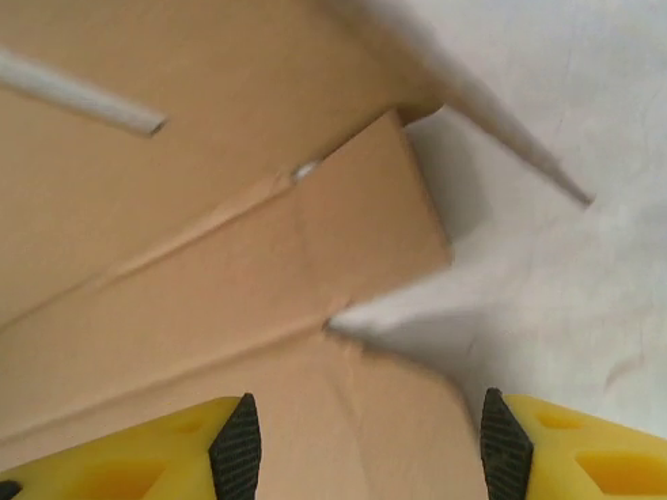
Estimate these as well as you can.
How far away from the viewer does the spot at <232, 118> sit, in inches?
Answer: 6.6 inches
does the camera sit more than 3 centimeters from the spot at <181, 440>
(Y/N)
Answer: Y
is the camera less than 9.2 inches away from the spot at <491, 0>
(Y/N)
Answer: Y
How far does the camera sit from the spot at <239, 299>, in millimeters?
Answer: 181 millimeters
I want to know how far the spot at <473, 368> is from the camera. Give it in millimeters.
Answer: 146 millimeters
